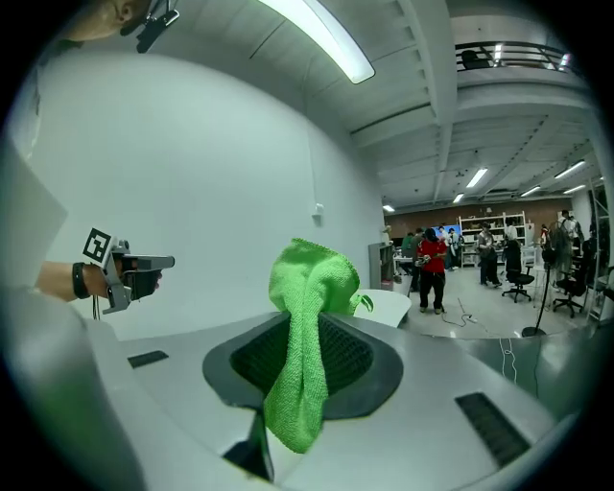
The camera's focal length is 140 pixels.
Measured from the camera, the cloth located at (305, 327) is 9.8 cm away.
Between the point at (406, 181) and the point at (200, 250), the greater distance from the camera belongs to the point at (406, 181).
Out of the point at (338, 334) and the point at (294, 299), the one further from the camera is the point at (294, 299).
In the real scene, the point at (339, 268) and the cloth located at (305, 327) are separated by 5.3 cm, point to point.
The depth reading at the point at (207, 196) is 52.3 cm.
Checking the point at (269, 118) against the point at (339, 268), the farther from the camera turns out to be the point at (269, 118).
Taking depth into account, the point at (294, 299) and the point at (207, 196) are 63.3 cm apart.
